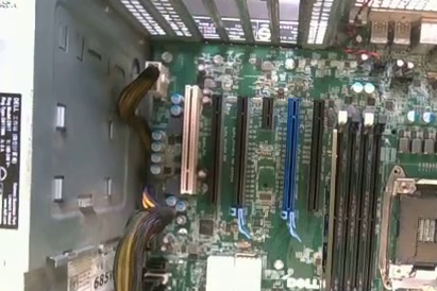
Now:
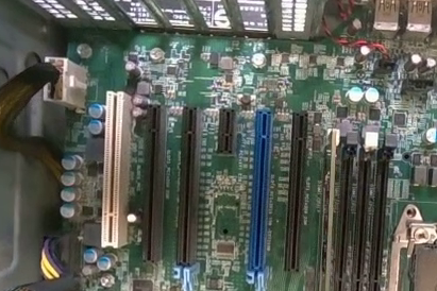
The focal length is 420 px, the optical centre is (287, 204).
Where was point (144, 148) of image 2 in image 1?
[209, 125]
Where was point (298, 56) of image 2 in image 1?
[317, 61]
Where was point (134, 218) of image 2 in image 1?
[203, 173]
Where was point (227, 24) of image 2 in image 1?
[267, 38]
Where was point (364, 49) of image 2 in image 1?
[363, 56]
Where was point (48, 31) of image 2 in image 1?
[143, 43]
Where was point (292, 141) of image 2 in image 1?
[313, 120]
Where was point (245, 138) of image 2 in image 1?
[279, 118]
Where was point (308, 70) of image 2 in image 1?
[324, 71]
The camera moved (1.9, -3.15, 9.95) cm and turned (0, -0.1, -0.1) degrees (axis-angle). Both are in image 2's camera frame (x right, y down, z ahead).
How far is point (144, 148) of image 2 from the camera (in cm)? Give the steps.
In image 1: (209, 125)
Lens distortion: small
Corrected for the turn = (209, 125) rotated by (0, 0.1, 0.1) degrees = (210, 125)
Shift in x = 210 - 144 = 66 px
Pixels from centre = 210 - 287 = -77 px
Depth = (focal length × move right - pixels from centre × move ahead) / shift = (420 × 1.9 - (-77) × 9.95) / 66 = (798 - (-766.15)) / 66 = 1564.15 / 66 = 23.7 cm
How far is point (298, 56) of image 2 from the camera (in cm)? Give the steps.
In image 1: (317, 61)
Lens distortion: small
Corrected for the turn = (317, 61) rotated by (0, 0.1, 0.1) degrees = (318, 61)
Shift in x = 318 - 298 = 20 px
Pixels from centre = 318 - 287 = 31 px
Depth = (focal length × move right - pixels from centre × move ahead) / shift = (420 × 1.9 - 31 × 9.95) / 20 = (798 - 308.45) / 20 = 489.55 / 20 = 24.5 cm
